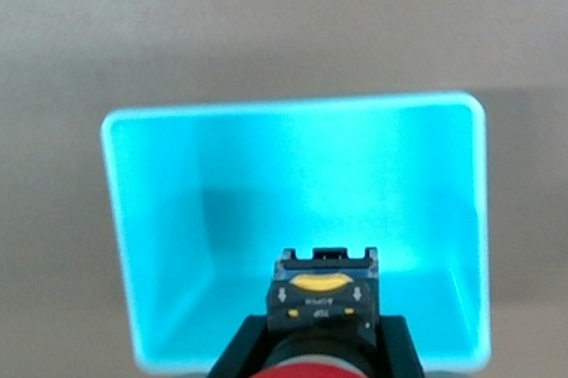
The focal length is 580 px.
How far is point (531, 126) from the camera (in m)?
0.281
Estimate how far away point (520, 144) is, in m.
0.283
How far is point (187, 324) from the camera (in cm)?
26.0
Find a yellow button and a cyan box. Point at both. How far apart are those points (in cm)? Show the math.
Yellow button: at (313, 283), depth ≈ 14.7 cm
Cyan box: at (218, 186), depth ≈ 29.4 cm
Gap across the image ≈ 6.1 cm
Depth gap = 29.4 − 14.7 = 14.7 cm
Total distance = √(gap across the image² + depth gap²) = √(6.1² + 14.7²) = 15.9 cm
